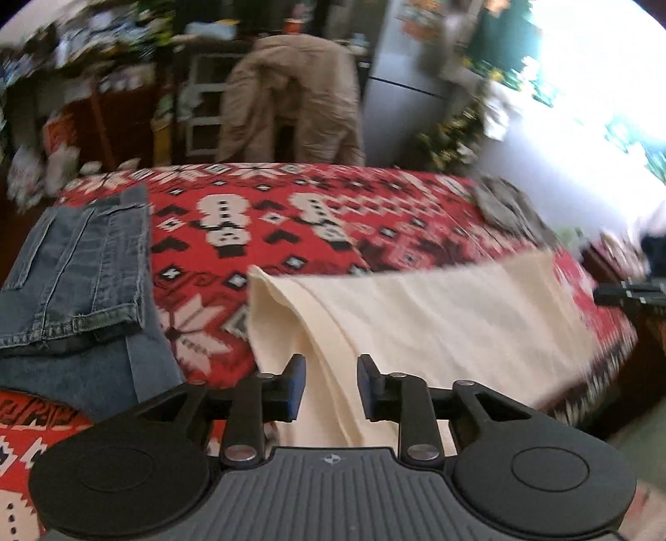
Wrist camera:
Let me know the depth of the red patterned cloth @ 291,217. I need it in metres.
0.389 m
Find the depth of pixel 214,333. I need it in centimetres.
23.8 cm
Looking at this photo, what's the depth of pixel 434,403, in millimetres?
89 mm
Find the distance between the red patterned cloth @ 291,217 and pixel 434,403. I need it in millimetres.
337 mm
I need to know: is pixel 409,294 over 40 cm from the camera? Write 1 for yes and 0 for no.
0
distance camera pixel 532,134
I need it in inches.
42.6 in
